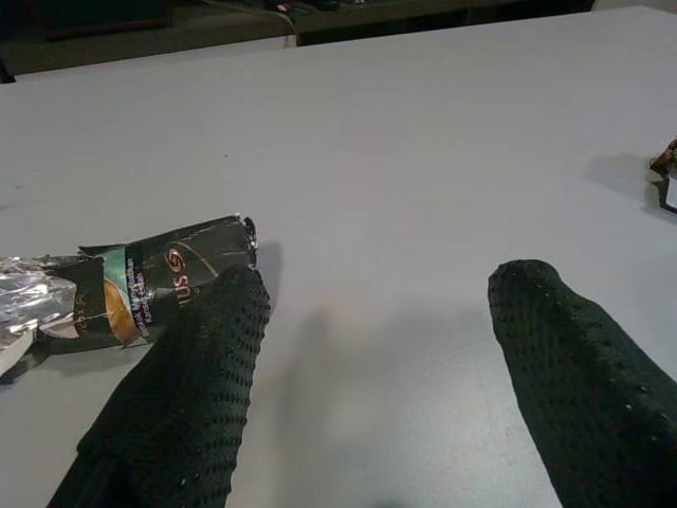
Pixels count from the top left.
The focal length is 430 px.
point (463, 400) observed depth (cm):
15.5
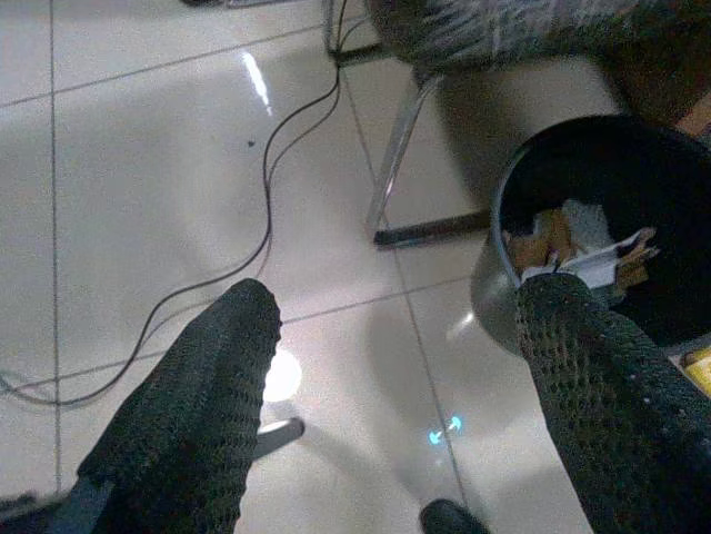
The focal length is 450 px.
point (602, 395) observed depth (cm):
6.8
